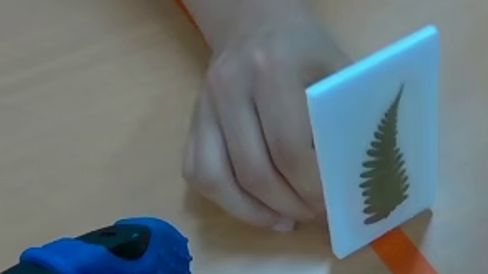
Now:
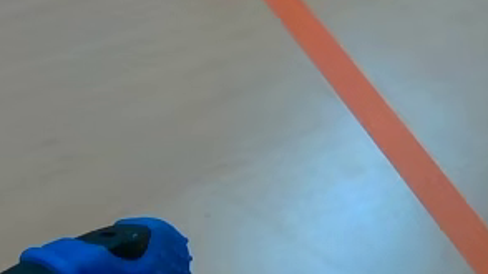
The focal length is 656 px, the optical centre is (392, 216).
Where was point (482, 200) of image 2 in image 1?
[438, 253]
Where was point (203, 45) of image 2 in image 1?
[172, 116]
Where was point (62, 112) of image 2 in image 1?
[40, 186]
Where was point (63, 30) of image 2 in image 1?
[40, 107]
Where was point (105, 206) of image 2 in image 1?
out of view
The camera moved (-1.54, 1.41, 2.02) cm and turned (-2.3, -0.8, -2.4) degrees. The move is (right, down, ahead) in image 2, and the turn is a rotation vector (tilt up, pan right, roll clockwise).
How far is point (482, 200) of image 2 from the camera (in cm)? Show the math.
In image 1: (438, 253)
Lens distortion: small
Corrected for the turn = (438, 253) rotated by (2.3, 0.8, 2.4) degrees = (446, 229)
Shift in x = 446 - 482 = -36 px
Pixels from centre = 446 - 392 = 54 px
Depth = (focal length * move right - pixels from centre * move ahead) / shift = (656 * (-1.54) - 54 * 2.02) / (-36) = (-1010.24 - 109.08) / (-36) = -1119.32 / (-36) = 31.1 cm
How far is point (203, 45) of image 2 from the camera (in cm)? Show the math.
In image 1: (172, 116)
Lens distortion: small
Corrected for the turn = (172, 116) rotated by (2.3, 0.8, 2.4) degrees = (186, 80)
Shift in y = 80 - 45 = 35 px
Pixels from centre = 80 - 216 = -136 px
Depth = (focal length * move down - pixels from centre * move ahead) / shift = (656 * 1.41 - (-136) * 2.02) / 35 = (924.96 - (-274.72)) / 35 = 1199.68 / 35 = 34.3 cm
